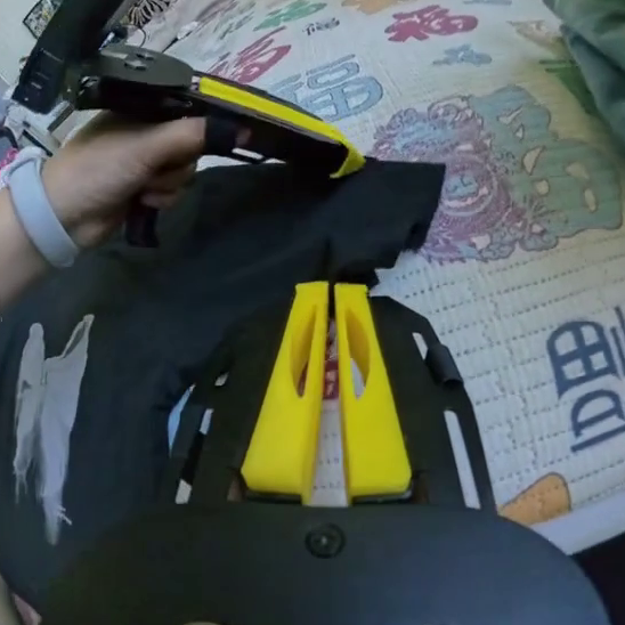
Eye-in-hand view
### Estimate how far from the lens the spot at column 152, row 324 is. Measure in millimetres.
Approximately 230 millimetres.

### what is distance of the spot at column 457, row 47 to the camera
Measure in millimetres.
Approximately 231 millimetres.

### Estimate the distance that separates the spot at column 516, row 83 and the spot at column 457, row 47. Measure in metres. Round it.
Approximately 0.09 metres.

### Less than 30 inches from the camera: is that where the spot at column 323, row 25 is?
Yes.

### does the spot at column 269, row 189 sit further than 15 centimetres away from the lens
Yes.

